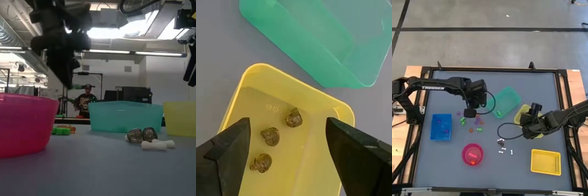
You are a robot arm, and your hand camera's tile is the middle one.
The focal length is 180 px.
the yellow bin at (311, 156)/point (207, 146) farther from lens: the yellow bin at (311, 156)
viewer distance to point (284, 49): 22.6 cm
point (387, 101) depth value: 33.0 cm
